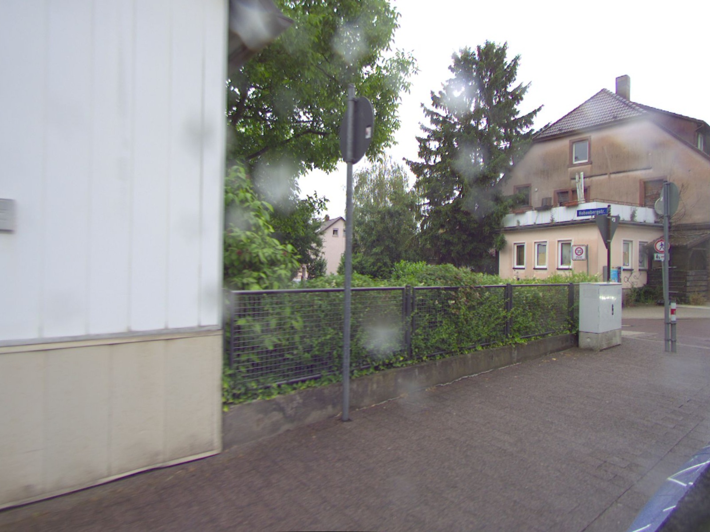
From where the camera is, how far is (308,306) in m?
4.32

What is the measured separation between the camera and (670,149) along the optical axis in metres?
23.9

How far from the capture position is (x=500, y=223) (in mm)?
27027

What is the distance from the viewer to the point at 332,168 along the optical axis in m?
13.7

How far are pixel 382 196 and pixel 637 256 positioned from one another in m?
27.4

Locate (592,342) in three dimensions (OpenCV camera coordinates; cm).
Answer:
(407, 127, 786)

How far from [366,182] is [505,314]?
4176 cm

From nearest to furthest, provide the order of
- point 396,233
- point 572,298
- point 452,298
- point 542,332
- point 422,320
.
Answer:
point 422,320 < point 452,298 < point 542,332 < point 572,298 < point 396,233

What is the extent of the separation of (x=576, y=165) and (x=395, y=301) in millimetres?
26424

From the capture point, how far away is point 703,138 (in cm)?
2495

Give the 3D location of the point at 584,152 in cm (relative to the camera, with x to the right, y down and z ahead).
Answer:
(1526, -728, 3033)

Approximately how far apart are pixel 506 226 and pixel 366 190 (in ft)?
70.8

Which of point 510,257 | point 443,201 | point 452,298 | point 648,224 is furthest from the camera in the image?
point 443,201

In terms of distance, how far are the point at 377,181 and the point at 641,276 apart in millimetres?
27652

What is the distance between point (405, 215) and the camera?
42033 mm

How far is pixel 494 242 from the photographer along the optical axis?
89.6 ft

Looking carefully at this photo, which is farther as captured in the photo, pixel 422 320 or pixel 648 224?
pixel 648 224

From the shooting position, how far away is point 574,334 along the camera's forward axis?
26.1ft

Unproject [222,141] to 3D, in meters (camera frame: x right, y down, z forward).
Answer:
(-1.01, -0.91, 3.28)

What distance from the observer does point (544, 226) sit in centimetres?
2357

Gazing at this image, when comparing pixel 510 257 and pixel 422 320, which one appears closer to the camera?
pixel 422 320

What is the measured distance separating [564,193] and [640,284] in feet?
25.0

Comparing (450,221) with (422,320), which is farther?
(450,221)
